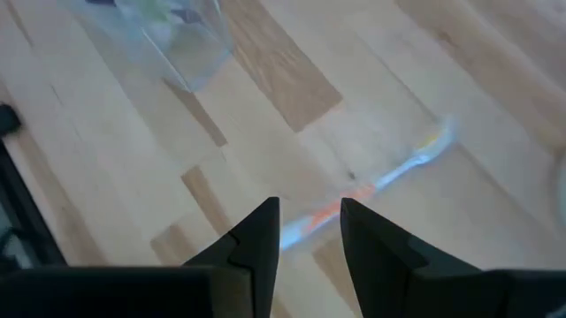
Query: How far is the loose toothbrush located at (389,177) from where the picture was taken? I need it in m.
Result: 0.202 m.
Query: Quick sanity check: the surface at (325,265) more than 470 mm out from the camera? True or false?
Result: False.
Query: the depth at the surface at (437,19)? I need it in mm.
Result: 228 mm.
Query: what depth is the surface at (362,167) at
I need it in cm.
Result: 20.5 cm.
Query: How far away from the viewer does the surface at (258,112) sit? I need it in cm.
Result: 21.8 cm.
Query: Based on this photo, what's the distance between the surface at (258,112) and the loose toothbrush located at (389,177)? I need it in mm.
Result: 107 mm.
